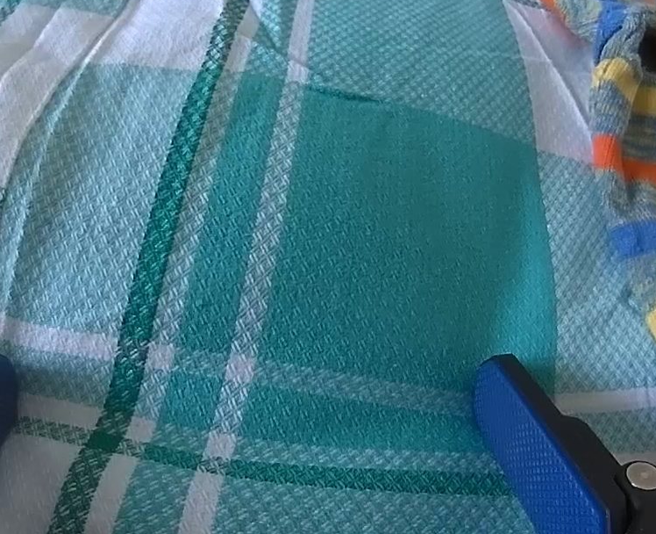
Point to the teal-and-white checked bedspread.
163,148
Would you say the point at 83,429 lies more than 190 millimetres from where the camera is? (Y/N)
N
